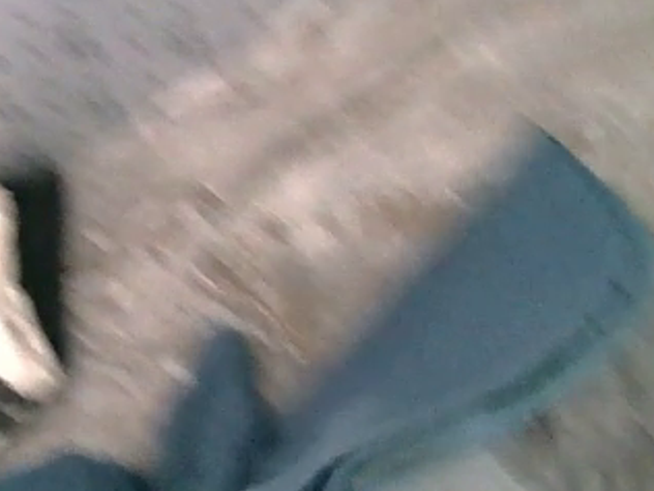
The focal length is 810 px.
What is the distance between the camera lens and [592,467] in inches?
16.07

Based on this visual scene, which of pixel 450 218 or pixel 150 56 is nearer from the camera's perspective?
pixel 450 218

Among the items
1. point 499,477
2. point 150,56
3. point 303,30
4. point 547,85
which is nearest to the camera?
point 499,477

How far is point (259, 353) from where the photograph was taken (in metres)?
0.57

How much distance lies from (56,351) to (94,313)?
5.3 centimetres

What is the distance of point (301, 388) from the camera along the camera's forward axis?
536 mm

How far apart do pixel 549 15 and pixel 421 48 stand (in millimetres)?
88

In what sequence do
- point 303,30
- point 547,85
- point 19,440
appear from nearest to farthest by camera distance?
point 547,85, point 303,30, point 19,440

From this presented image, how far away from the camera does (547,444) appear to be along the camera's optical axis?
1.396 ft

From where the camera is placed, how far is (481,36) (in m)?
0.52

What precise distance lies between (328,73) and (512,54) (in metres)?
0.15

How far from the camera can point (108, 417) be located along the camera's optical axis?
66.1cm

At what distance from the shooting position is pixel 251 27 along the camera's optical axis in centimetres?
65.3

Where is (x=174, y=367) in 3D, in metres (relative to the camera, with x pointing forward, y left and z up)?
(0.622, 0.119, -0.095)

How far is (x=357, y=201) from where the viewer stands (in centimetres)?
54.8

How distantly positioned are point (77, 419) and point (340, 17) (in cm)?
40.2

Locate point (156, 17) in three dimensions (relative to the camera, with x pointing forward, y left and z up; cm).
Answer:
(62.5, 13.4, 17.9)

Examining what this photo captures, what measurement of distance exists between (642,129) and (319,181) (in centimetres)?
21.7

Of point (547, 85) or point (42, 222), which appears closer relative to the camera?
point (547, 85)

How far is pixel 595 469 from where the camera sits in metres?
0.41

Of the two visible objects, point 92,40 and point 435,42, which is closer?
point 435,42

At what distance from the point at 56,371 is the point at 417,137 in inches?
14.82

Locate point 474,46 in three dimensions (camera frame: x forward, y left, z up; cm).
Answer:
(51.8, -9.1, 12.4)
